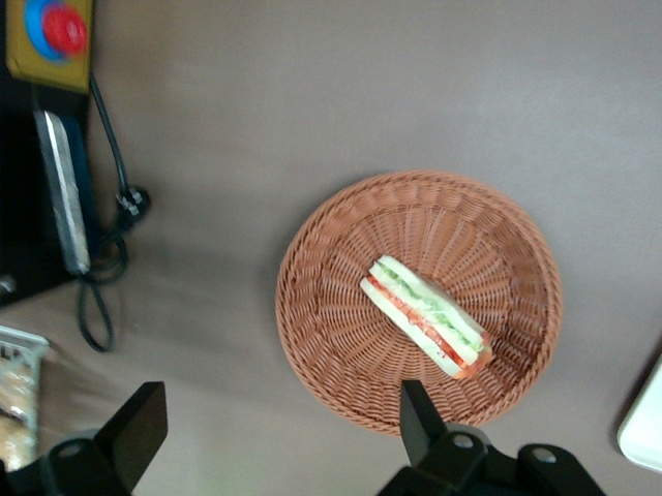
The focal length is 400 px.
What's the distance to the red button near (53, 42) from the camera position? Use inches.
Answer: In camera coordinates, the red button near (53, 42) has a depth of 14.7 in.
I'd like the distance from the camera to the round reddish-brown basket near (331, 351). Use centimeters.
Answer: The depth of the round reddish-brown basket near (331, 351) is 48.0 cm.
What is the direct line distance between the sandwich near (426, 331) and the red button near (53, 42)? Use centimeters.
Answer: The 3D distance between the sandwich near (426, 331) and the red button near (53, 42) comes to 44.0 cm.
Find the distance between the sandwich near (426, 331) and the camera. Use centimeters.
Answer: The distance between the lens and the sandwich near (426, 331) is 37.2 cm.
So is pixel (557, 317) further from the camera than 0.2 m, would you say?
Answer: yes
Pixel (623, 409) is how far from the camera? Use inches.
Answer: The estimated depth of pixel (623, 409) from the camera is 18.5 in.
